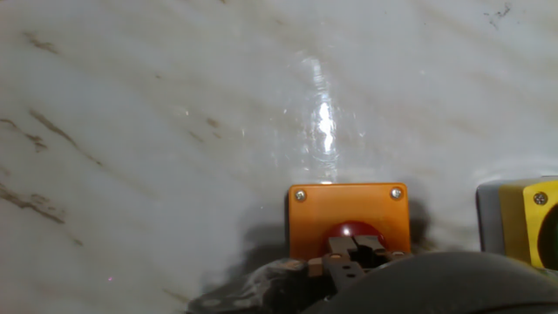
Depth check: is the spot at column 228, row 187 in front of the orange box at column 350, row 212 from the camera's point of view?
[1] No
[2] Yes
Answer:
1
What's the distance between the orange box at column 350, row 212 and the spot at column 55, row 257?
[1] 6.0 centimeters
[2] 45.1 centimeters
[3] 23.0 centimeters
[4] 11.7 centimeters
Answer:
3
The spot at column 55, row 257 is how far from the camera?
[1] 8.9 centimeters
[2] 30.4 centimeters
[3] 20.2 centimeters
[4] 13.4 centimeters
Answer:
2
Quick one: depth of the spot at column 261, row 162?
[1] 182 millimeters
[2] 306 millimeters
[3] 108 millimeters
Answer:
2
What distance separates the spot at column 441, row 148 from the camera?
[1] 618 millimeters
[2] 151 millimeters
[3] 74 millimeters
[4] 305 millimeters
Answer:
4
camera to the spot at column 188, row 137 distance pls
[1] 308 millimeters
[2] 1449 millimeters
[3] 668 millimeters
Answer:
1
